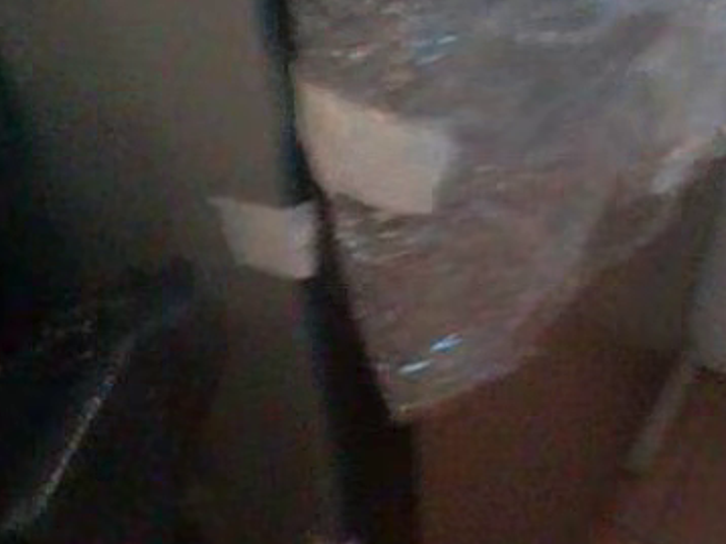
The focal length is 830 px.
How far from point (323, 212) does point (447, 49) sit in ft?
0.324

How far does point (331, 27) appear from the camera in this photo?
0.251 meters

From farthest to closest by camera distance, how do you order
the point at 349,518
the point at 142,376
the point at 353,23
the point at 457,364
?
the point at 349,518 → the point at 457,364 → the point at 353,23 → the point at 142,376

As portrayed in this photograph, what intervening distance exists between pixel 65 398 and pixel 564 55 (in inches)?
9.51

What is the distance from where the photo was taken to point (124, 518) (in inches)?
2.95

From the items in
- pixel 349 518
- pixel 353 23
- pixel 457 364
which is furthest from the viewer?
pixel 349 518

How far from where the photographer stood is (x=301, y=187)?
0.327 meters

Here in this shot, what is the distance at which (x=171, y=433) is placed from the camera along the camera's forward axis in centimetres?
8.4

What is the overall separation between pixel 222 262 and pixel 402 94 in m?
0.157

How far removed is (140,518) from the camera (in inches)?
3.08

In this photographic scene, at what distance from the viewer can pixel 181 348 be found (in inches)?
3.39

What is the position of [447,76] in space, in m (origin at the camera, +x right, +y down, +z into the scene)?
(0.027, -0.062, 0.261)

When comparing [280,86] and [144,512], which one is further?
[280,86]

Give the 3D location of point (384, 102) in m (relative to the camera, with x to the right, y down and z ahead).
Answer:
(0.007, -0.054, 0.260)

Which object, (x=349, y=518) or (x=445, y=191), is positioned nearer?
(x=445, y=191)

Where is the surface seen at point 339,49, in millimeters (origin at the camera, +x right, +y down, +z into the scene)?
(-7, -68, 254)

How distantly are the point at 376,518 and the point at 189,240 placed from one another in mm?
188

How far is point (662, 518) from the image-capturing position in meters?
0.872

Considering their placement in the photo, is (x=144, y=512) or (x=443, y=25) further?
(x=443, y=25)

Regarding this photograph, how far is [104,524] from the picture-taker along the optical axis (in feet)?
0.233

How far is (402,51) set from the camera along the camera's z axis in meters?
0.252

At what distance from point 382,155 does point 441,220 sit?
3.5 centimetres

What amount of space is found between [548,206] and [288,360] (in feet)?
0.512
